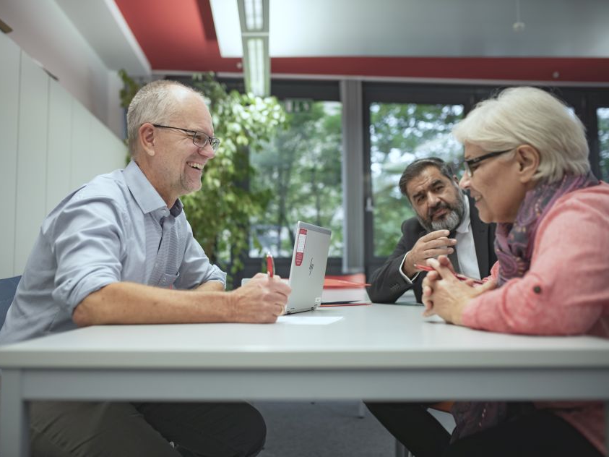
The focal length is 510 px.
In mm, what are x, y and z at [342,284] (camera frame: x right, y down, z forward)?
(214, 314, 2849)

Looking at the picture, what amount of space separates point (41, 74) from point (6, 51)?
0.43 meters

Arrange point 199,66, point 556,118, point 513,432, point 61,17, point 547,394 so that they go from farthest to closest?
point 199,66 → point 61,17 → point 556,118 → point 513,432 → point 547,394

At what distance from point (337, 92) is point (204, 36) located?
1.81 metres

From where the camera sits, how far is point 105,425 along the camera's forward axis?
1208mm

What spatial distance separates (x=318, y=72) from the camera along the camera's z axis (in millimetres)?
5838

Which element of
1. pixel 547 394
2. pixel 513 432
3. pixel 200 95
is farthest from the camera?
pixel 200 95

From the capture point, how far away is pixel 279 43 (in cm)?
473

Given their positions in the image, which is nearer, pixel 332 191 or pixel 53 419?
pixel 53 419

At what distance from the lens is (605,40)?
15.7ft

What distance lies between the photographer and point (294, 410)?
138 inches

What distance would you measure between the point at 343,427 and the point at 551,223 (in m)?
2.42

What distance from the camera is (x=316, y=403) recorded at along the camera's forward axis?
3.69 m

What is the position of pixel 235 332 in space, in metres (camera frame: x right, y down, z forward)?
(-0.15, 0.22, 1.09)

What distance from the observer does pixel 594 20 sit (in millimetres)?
4362

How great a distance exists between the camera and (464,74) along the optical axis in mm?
5941

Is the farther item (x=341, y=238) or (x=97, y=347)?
(x=341, y=238)

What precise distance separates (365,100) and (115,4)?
3016 millimetres

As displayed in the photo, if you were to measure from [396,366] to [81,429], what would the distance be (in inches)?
31.6

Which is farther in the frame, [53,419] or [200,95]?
[200,95]

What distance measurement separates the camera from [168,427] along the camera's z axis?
1448mm

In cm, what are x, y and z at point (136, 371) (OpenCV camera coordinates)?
(-29, 24, 86)

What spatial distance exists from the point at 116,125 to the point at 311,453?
418 cm
